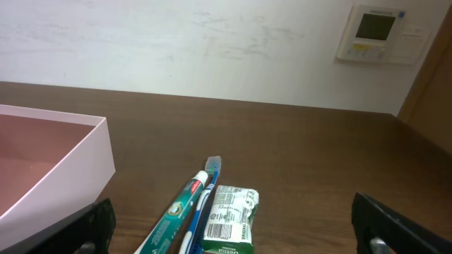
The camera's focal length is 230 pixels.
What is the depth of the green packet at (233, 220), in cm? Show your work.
Real size ≈ 4.8 cm
Edge pixels: (208, 218), (252, 223)
Size in pixels = √((252 − 208)² + (223 − 218)²) = 44 px
Distance = focal length × real size ÷ size in pixels = 230 × 4.8 ÷ 44 = 25.1 cm
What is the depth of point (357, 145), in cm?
49.5
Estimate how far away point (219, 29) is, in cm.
54.1
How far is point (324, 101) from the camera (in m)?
0.65
